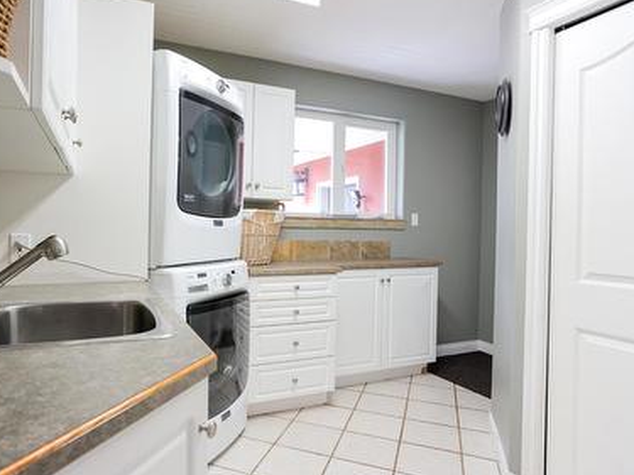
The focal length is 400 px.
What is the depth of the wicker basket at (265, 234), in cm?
256.4
